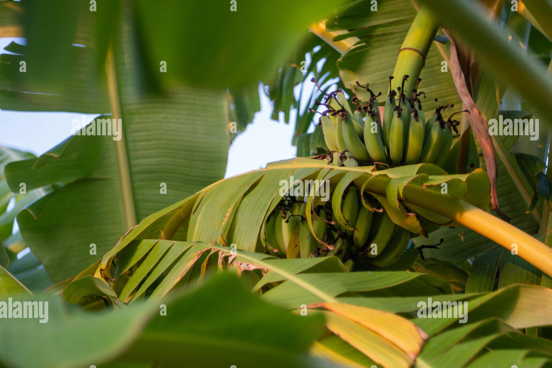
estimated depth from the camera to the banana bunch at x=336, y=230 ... 1.049 m
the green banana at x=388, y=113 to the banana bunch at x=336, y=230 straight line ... 0.253 m
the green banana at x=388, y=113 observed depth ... 1.061 m
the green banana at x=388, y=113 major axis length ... 0.137 m
